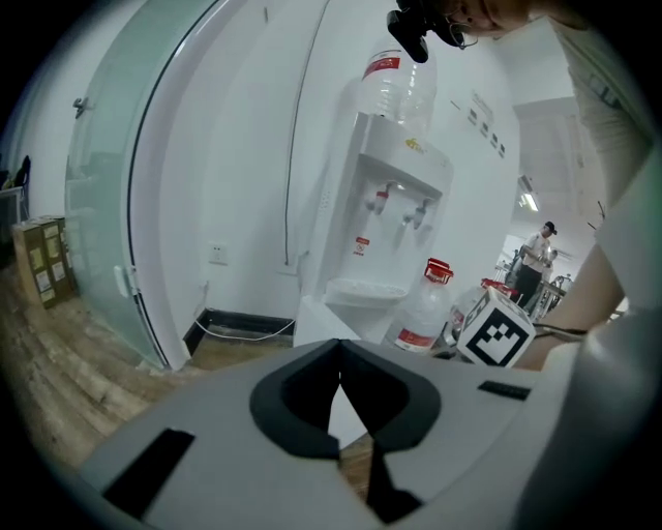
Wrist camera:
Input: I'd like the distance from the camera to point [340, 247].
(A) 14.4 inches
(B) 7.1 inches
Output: (A) 14.4 inches
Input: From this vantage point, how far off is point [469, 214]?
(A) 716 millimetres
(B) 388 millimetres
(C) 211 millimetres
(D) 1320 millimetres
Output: (A) 716 millimetres
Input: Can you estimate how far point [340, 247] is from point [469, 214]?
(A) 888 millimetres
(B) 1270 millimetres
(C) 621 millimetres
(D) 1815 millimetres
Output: (A) 888 millimetres
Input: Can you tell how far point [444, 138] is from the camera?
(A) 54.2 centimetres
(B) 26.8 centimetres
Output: (A) 54.2 centimetres
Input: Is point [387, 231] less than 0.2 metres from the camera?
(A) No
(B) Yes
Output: (A) No
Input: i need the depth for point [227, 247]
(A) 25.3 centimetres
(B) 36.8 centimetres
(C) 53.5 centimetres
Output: (C) 53.5 centimetres
